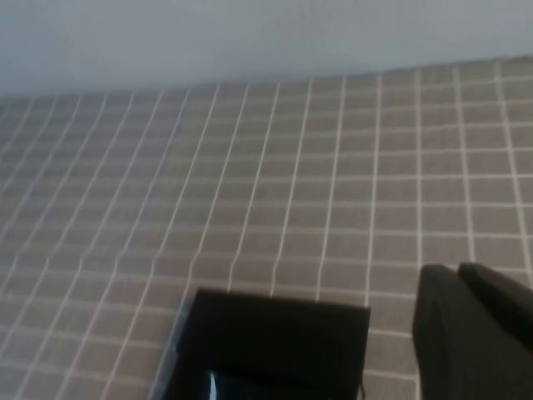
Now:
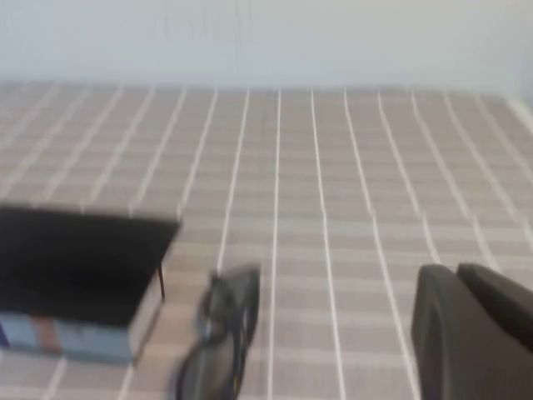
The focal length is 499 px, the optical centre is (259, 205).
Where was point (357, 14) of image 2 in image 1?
out of view
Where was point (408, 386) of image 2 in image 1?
out of view
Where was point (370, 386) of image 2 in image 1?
out of view
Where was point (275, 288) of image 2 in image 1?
out of view
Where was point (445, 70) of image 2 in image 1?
out of view
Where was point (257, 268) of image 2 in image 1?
hidden
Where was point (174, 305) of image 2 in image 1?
out of view
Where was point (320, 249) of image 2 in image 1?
hidden
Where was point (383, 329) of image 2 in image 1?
out of view
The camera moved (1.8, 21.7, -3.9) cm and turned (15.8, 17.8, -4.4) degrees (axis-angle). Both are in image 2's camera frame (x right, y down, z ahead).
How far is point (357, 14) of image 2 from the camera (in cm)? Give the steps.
Match in image 1: out of view, so can't triangulate
Estimated depth ≈ 70.1 cm
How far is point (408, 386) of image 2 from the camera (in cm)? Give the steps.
Match in image 1: out of view, so can't triangulate
Estimated depth ≈ 34.5 cm
